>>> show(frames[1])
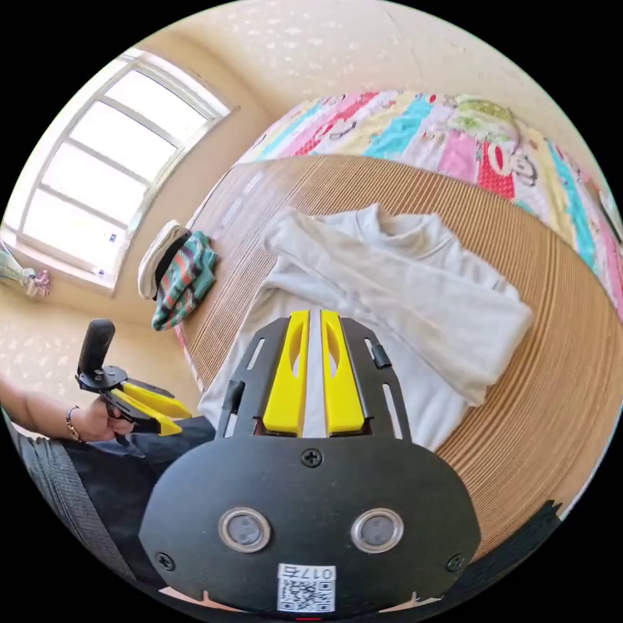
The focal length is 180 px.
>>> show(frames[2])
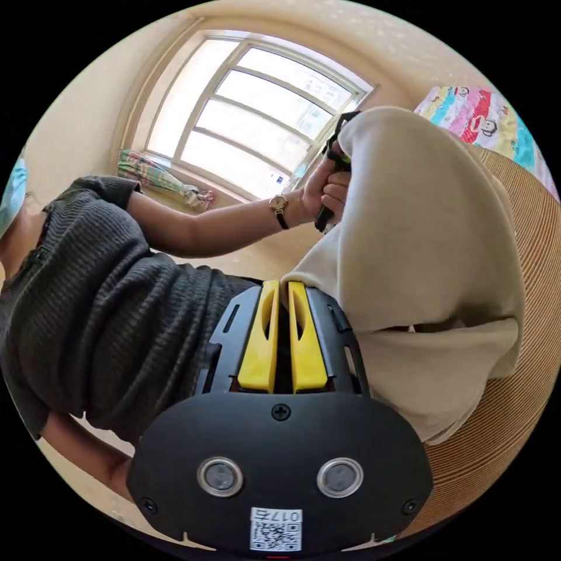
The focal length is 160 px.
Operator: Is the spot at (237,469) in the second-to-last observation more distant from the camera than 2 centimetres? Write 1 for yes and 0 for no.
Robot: 1
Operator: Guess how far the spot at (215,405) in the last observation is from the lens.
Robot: 4.5 centimetres
